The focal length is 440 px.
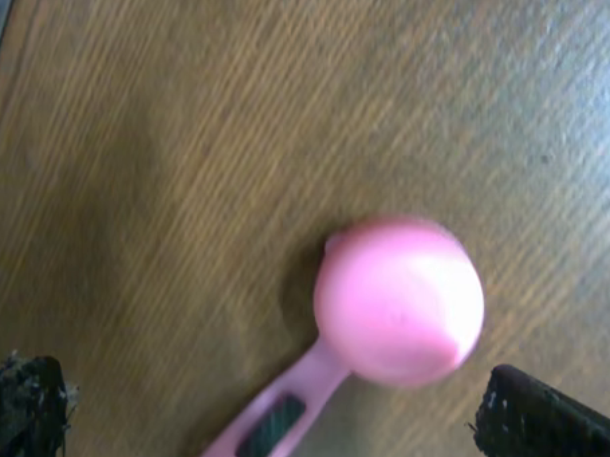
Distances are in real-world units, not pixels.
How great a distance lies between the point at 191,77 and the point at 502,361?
12.7 cm

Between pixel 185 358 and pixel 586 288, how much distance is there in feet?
0.41

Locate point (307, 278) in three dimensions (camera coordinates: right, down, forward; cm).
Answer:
(0.1, 1.6, 13.7)

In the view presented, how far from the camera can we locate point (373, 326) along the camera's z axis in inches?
4.60

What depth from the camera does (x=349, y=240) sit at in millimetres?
123

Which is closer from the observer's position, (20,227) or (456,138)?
(456,138)

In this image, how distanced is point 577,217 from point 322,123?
74mm

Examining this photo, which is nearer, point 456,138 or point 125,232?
point 456,138

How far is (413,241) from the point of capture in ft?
0.38

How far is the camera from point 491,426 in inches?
3.78

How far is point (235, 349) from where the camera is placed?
0.477 feet

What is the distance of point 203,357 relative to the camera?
0.15 metres

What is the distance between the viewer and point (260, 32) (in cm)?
12.8

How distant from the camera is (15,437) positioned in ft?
0.25

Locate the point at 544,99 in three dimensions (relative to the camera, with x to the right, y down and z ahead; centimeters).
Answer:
(6.3, -3.4, 11.7)

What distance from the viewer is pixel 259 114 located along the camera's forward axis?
132mm

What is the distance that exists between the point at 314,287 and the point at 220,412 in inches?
2.25

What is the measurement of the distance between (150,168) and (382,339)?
0.09 meters

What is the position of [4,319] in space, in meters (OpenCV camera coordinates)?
(-0.118, 0.036, 0.163)

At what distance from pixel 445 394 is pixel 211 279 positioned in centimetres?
8.1

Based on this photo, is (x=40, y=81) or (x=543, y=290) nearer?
(x=543, y=290)
